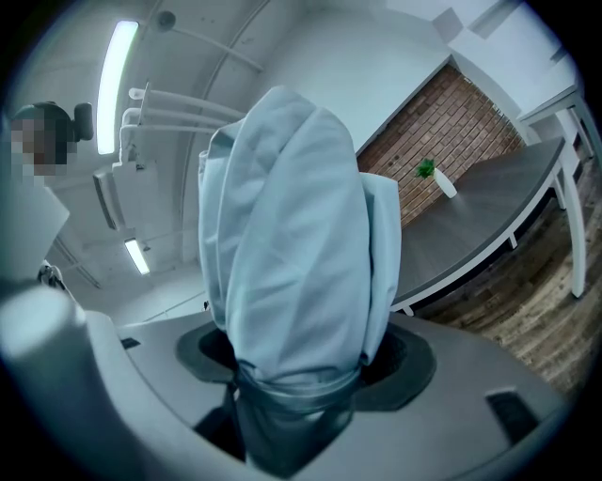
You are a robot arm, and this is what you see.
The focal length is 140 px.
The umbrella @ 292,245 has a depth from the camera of 62 mm.
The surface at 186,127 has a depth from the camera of 1098 mm.
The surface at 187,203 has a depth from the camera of 2367 mm.
